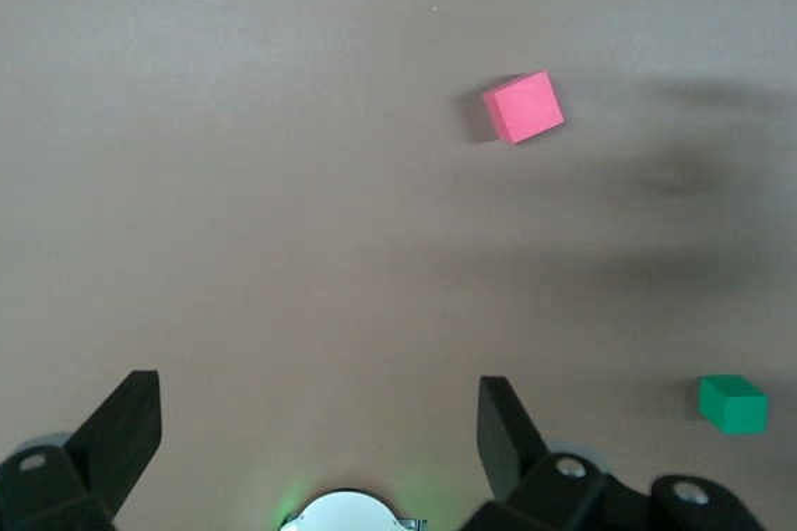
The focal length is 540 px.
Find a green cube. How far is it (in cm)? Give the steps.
Pixel: (734, 403)
Endpoints: (732, 375), (732, 433)
Size in the image = 433 - 375 = 58 px
True size ≈ 7.1 cm
Depth = focal length · true size / size in the image = 540 · 7.1 / 58 = 66.1 cm
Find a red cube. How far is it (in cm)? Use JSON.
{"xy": [525, 108], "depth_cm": 57.5}
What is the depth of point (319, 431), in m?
0.72
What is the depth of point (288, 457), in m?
0.73
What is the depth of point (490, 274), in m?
0.67
